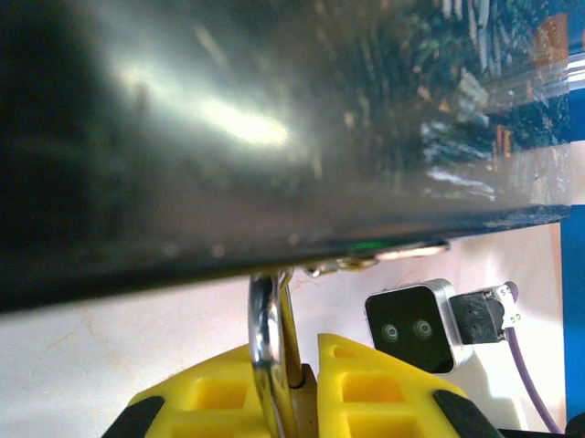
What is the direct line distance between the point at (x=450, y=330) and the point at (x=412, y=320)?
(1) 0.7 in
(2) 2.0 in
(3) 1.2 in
1
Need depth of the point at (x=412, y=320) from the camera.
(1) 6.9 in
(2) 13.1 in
1
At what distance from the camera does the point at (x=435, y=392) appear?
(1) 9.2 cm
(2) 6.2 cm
2
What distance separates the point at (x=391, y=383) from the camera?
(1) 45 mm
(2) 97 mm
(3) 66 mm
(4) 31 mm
3
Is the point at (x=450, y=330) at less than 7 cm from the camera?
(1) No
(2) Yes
1
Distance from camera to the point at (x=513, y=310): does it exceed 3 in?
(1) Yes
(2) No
1
